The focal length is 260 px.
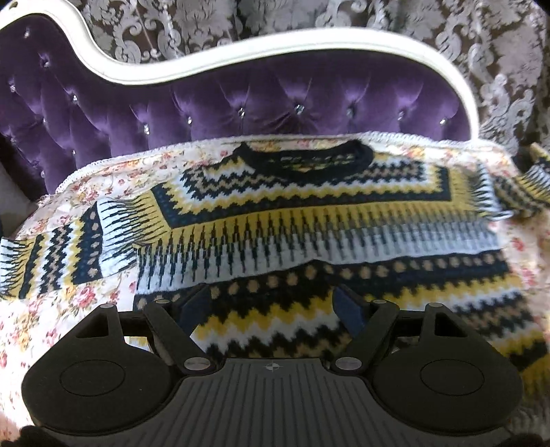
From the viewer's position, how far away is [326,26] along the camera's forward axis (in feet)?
1.082

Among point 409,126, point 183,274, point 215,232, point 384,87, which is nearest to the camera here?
point 183,274

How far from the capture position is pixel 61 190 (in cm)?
40.5

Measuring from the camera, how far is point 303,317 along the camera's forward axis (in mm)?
183

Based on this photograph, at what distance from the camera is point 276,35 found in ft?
1.107

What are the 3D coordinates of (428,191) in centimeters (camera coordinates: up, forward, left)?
(4.9, 28.3, -20.0)

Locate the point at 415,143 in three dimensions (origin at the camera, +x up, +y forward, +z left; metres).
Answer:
(0.148, 0.372, -0.247)

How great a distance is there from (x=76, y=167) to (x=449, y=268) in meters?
0.656

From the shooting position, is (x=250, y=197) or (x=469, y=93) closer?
(x=250, y=197)

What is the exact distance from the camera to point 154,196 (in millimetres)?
312

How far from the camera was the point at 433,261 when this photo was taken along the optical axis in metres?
0.207

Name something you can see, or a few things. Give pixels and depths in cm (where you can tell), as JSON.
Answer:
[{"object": "patterned sweater", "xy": [309, 220], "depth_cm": 26.0}, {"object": "purple tufted backrest", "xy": [241, 100], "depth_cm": 37.8}, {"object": "floral sheet", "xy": [52, 309]}]

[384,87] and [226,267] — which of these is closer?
[226,267]

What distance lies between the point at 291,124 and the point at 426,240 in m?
0.280

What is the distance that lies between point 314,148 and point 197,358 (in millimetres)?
357

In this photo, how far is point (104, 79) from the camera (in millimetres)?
363

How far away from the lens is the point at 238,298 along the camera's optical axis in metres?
0.200

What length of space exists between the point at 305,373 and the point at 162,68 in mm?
506
